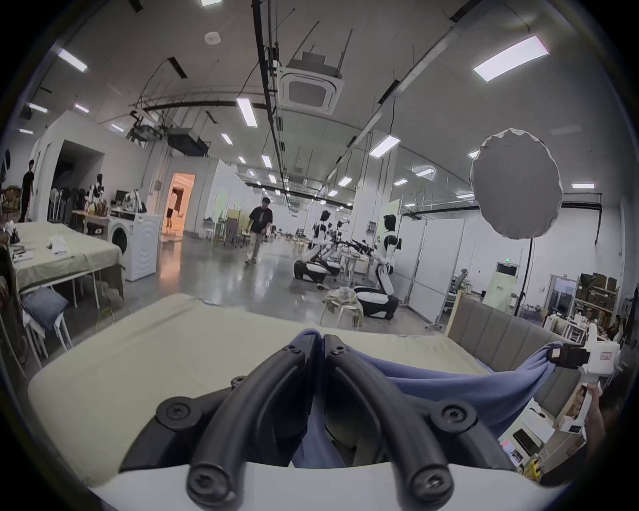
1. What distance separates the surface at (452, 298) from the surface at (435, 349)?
roughly 10.6 ft
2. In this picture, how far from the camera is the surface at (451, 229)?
The surface at (451, 229) sits about 8.5 ft away.
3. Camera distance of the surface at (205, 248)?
Approximately 16.6 ft.
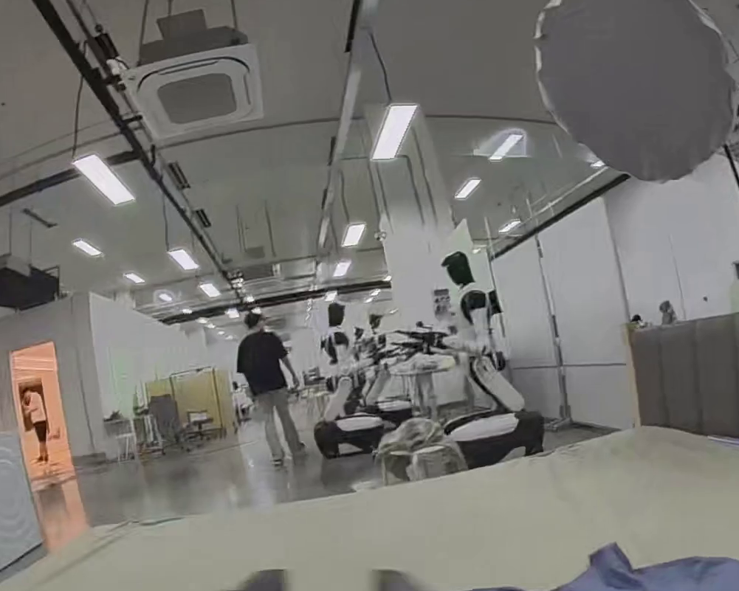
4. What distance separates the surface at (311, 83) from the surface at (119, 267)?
roughly 18.4 ft
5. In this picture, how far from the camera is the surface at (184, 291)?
The surface at (184, 291) sits about 27.7 ft away.
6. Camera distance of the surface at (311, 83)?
Approximately 19.6 ft.
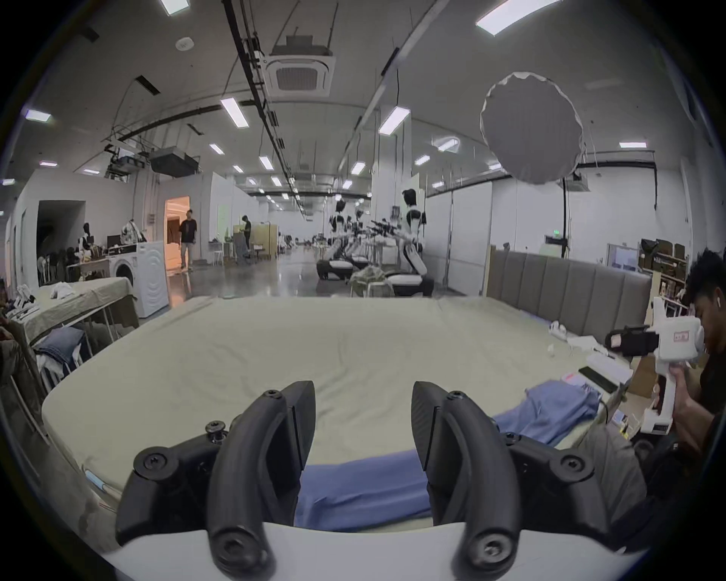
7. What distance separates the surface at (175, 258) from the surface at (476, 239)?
roughly 27.8 ft
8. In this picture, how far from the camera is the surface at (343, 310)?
The surface at (343, 310) sits about 3.3 ft away.
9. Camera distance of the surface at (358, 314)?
Approximately 3.2 ft.
